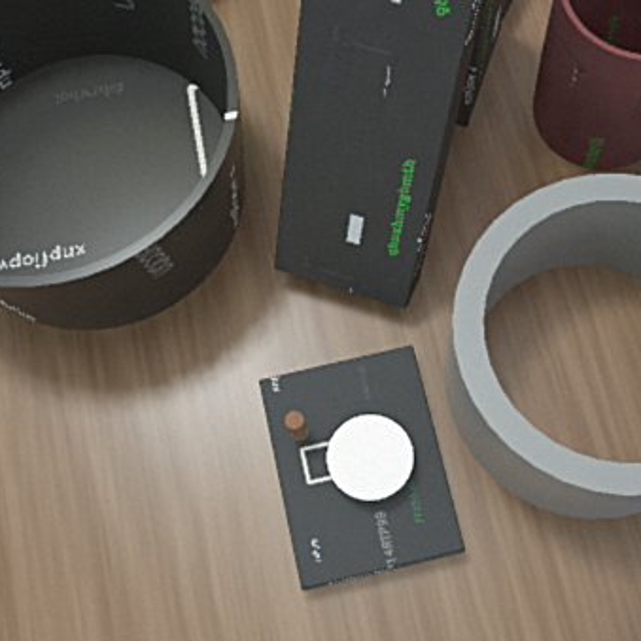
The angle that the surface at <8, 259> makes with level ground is 0 degrees.
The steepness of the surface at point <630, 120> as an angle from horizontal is 89 degrees.
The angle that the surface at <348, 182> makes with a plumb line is 33 degrees.
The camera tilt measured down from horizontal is 70 degrees.
